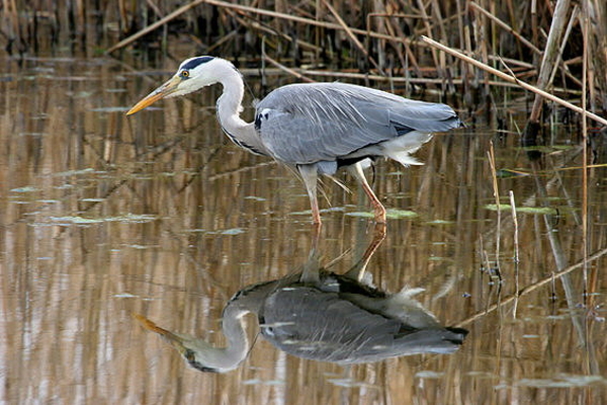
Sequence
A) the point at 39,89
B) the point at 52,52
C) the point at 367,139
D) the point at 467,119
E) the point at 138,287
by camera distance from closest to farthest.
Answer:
1. the point at 138,287
2. the point at 367,139
3. the point at 467,119
4. the point at 39,89
5. the point at 52,52

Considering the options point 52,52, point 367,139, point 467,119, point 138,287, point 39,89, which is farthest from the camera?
point 52,52

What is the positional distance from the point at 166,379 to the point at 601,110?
370 inches

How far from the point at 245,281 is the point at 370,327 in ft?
4.42

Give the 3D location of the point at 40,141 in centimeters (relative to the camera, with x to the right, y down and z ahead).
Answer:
(-214, -50, 1637)

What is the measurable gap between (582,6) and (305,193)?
7.42 ft

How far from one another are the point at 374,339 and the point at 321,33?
1552 cm

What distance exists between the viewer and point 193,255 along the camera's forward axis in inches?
410

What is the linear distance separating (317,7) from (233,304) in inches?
459

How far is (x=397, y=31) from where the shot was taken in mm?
19422

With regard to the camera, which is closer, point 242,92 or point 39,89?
point 242,92

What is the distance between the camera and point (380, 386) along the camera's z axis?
7.20m

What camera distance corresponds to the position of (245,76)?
23.1 meters

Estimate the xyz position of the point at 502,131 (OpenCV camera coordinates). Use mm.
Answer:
(1657, -594, 16766)

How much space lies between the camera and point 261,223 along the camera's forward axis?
11.7m

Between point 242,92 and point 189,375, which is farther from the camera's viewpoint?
point 242,92

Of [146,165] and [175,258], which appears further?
[146,165]

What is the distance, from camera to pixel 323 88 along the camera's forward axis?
12031 mm

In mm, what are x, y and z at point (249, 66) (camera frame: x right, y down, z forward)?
(-635, -1596, 23594)

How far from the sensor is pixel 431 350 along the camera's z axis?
776cm

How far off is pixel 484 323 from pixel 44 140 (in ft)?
28.5

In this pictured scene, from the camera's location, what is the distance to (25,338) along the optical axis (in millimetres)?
8133

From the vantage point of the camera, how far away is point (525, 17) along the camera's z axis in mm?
19016
